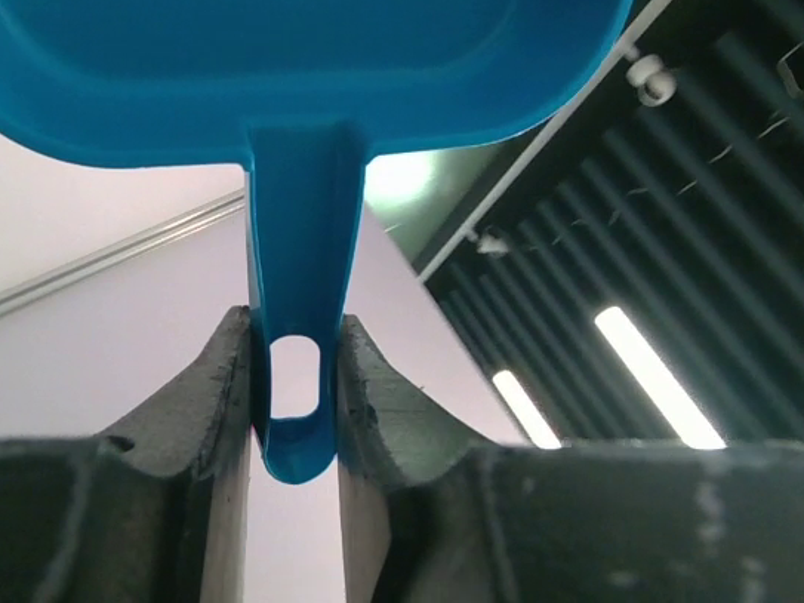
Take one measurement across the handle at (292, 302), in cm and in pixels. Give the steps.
Actual size ≈ 1.8 cm
Opposite edges: (250, 299), (343, 306)
Apparent size = sqrt((343 - 250)^2 + (306 - 299)^2) = 93 px
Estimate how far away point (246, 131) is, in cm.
10.9
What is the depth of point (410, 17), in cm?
12.1
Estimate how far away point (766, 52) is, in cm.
166.7
